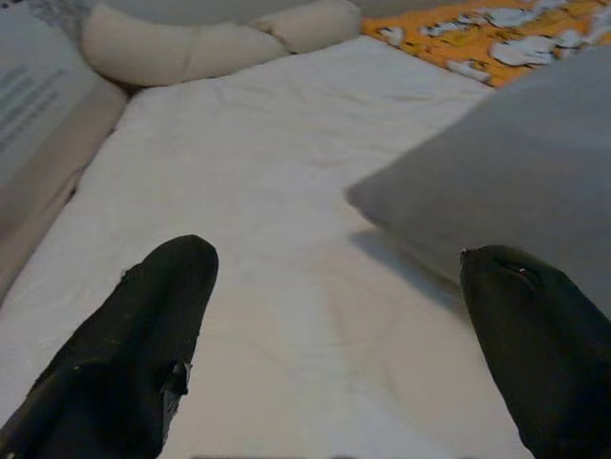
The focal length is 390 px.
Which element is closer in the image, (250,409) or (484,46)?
(250,409)

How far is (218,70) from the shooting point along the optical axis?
100.4 cm

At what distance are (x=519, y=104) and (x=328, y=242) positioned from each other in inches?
8.68

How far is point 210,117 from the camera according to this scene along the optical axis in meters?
0.794

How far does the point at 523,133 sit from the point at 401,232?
0.116 metres

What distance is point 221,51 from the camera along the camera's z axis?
99.8cm

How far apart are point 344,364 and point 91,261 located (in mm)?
337

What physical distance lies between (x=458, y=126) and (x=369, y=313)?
17.8cm

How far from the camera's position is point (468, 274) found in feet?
0.325

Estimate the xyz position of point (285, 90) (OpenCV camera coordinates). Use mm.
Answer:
(-44, -299, 841)

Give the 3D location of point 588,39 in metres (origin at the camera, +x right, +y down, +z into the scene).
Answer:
(0.551, -0.373, 0.767)

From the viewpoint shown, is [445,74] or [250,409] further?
[445,74]

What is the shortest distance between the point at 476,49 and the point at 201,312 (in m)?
0.931

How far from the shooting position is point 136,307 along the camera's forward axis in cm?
6.7

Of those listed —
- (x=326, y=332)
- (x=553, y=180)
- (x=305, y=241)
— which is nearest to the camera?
(x=553, y=180)

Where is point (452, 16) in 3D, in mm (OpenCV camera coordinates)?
(389, -572, 1049)

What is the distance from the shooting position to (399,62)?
33.85 inches

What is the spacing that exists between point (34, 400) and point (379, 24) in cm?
123.6

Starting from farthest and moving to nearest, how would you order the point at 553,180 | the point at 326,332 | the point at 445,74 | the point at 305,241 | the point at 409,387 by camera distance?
the point at 445,74 → the point at 305,241 → the point at 326,332 → the point at 409,387 → the point at 553,180

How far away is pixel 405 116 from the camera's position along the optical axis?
0.659 meters

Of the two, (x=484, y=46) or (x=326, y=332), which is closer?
(x=326, y=332)

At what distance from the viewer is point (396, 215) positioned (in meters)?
0.330

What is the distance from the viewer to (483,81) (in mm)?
716
